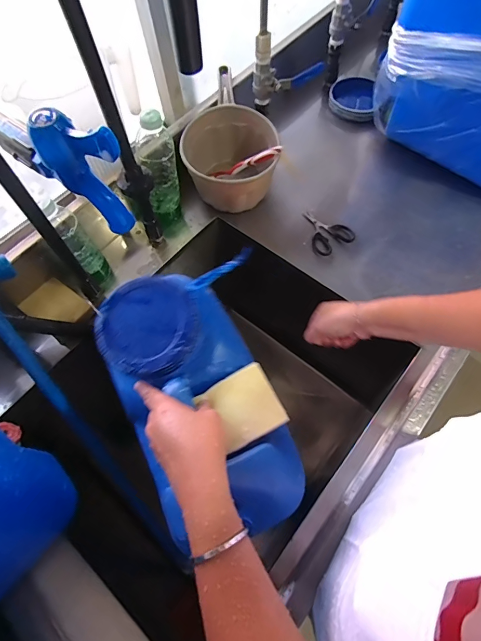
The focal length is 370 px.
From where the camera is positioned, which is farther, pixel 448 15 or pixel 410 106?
pixel 410 106

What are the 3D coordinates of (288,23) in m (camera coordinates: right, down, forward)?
(0.109, -0.680, 0.854)

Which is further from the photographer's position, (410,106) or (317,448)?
(317,448)

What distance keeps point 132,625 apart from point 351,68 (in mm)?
1352

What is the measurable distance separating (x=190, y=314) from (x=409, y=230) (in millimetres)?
458

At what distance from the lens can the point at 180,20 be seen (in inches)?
10.04

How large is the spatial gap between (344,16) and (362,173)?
303 mm

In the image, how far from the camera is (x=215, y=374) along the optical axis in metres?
0.448

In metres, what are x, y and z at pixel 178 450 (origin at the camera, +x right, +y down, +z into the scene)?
(-0.057, 0.120, 0.346)

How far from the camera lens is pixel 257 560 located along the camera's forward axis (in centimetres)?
32.2

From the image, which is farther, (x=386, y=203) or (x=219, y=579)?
(x=386, y=203)

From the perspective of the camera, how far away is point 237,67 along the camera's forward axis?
1237 millimetres

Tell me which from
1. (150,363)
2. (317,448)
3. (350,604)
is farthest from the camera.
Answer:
(317,448)

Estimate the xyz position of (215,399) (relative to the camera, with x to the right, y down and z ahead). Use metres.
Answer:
(-0.029, 0.091, 0.431)

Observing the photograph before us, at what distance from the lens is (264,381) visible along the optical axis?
0.436 m

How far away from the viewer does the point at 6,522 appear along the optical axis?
388 mm

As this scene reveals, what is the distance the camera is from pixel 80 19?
1.236 feet

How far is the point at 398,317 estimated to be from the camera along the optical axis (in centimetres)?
48.1

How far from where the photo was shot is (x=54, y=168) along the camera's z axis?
0.819ft

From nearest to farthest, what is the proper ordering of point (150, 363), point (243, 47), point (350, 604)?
point (350, 604), point (150, 363), point (243, 47)

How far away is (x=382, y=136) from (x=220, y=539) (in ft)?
2.601

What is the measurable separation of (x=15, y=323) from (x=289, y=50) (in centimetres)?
77.7

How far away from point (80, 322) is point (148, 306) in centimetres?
21.8
